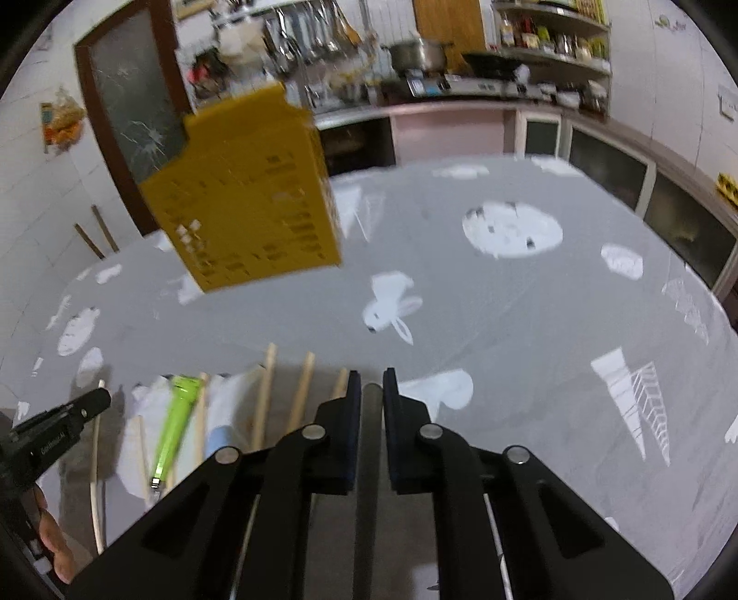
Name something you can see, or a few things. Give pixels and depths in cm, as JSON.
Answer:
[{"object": "yellow caddy", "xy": [249, 203], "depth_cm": 19.7}, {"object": "dark handle", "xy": [369, 457], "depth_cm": 13.4}]

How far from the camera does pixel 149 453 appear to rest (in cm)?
14.0

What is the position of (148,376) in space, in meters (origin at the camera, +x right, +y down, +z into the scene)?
(-0.196, 0.065, 0.189)

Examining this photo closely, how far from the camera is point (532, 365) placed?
0.507ft

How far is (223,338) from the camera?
0.21m

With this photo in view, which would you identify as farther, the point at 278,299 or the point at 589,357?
the point at 278,299

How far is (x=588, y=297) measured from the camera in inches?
7.09

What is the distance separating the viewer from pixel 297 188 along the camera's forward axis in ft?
0.64

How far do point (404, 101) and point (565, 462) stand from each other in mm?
1120

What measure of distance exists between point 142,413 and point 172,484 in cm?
7.5

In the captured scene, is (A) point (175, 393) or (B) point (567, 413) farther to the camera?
(A) point (175, 393)

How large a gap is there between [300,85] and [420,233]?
1294 millimetres

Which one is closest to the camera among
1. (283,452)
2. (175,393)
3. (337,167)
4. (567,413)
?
(283,452)

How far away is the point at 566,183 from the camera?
307mm

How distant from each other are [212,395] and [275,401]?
0.05 metres

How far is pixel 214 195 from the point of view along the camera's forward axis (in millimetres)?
186

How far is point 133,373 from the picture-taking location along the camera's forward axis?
0.19m

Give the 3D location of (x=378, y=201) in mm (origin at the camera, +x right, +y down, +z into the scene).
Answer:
(10, -114, 307)
